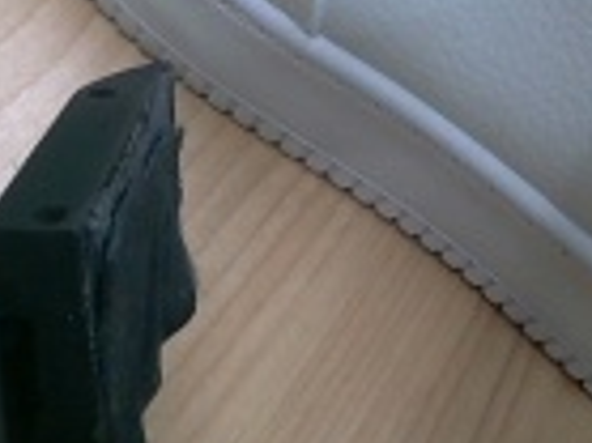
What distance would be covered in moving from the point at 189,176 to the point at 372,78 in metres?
0.039

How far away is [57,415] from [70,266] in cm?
1.3

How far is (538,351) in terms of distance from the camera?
6.83 inches

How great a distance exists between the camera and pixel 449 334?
168mm

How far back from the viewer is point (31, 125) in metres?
0.154

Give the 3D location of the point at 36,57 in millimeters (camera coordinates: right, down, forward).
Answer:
(-45, -28, 158)

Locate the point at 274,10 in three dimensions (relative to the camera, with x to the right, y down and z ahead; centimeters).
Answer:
(-0.3, -3.3, 14.1)

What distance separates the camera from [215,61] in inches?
6.12

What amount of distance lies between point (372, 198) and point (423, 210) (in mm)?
10

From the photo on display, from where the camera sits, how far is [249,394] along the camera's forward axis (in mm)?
153

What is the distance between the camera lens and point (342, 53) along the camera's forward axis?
14.1 centimetres

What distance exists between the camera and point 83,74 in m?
0.160

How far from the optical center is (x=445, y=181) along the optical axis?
14.8 cm

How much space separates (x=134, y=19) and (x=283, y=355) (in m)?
0.063

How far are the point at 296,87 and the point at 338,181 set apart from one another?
23 mm

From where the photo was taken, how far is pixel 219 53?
15.4 cm

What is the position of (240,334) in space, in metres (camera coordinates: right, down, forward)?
(-0.009, 0.018, 0.156)

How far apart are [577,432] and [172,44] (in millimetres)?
100
